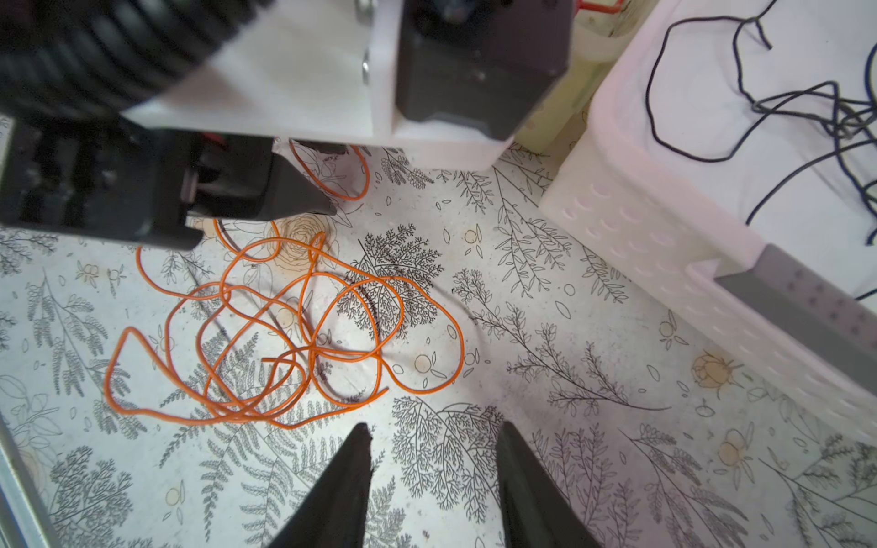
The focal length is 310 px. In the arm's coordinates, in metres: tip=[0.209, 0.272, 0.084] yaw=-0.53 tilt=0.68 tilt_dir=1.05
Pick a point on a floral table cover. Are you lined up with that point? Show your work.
Floral table cover: pixel (680, 453)
Going straight down, the gripper lands at: (430, 397)
Error right in the picture ≈ 0.129 m
Error up in the picture ≈ -0.025 m
Picture right, in the arm's axes = (cos(yaw), sin(yaw)) = (cos(-0.53), sin(-0.53)) = (0.863, -0.506)
Picture up, in the arm's axes = (-sin(yaw), cos(yaw)) = (0.506, 0.863)
Move = error right · picture right + error up · picture up = 0.129 · (0.863, -0.506) + (-0.025) · (0.506, 0.863) = (0.099, -0.087) m
Target = tip + move = (0.209, 0.272) + (0.099, -0.087) = (0.308, 0.185) m
Length of the move = √(0.099² + (-0.087)²) = 0.132 m
Lined up (within 0.02 m)? 0.132 ≥ 0.02, so no
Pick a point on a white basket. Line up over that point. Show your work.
White basket: pixel (616, 218)
Going straight down, the gripper lands at: (430, 397)
Error right in the picture ≈ 0.078 m
Error up in the picture ≈ 0.076 m
Picture right, in the arm's axes = (cos(yaw), sin(yaw)) = (cos(-0.53), sin(-0.53)) = (0.863, -0.506)
Picture up, in the arm's axes = (-sin(yaw), cos(yaw)) = (0.506, 0.863)
Move = error right · picture right + error up · picture up = 0.078 · (0.863, -0.506) + 0.076 · (0.506, 0.863) = (0.106, 0.026) m
Target = tip + move = (0.209, 0.272) + (0.106, 0.026) = (0.315, 0.298) m
Length of the move = √(0.106² + 0.026²) = 0.109 m
Lined up before the move (within 0.02 m)? 0.109 ≥ 0.02, so no
